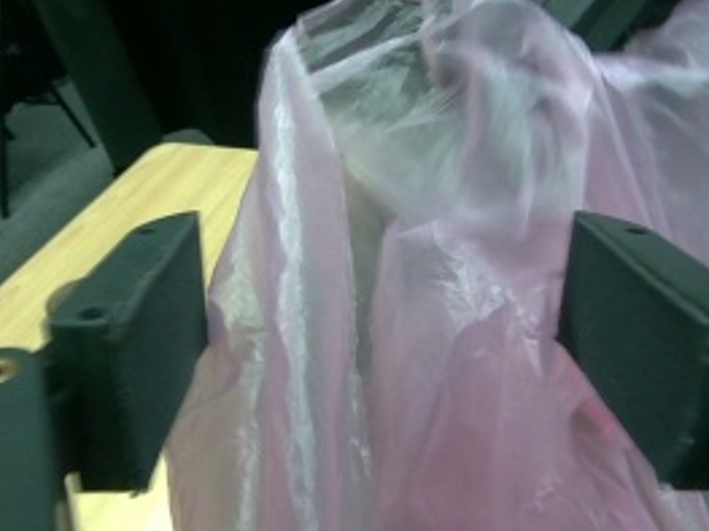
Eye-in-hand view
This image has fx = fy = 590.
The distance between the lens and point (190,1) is 1.3 meters.
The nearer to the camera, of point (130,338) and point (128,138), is point (130,338).
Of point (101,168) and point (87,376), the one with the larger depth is point (101,168).
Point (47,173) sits 2.0 meters from the camera.
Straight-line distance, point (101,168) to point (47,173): 0.2 meters.
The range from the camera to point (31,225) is 1.8 meters.
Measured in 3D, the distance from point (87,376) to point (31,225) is 1.9 meters.
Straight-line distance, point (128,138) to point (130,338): 1.6 meters.
